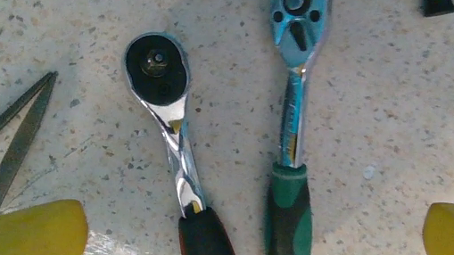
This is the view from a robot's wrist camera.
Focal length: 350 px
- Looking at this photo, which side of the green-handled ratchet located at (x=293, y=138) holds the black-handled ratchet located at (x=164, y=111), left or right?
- left
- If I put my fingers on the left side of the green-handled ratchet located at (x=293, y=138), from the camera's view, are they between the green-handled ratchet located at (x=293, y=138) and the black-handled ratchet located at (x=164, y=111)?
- yes
